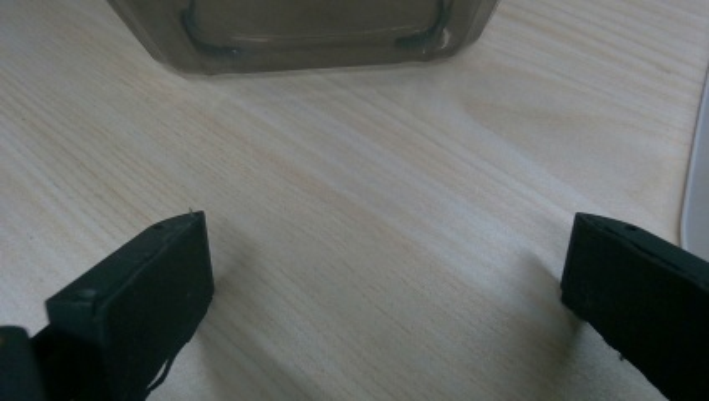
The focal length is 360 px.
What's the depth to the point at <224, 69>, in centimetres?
Roughly 13.2 centimetres

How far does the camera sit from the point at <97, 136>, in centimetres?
Roughly 12.1 centimetres

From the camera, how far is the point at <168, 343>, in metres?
Roughly 0.065 metres

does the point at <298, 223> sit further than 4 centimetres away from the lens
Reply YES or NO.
YES

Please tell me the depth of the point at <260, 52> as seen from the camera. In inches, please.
Roughly 5.4 inches

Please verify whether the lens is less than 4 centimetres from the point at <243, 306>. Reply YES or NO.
NO

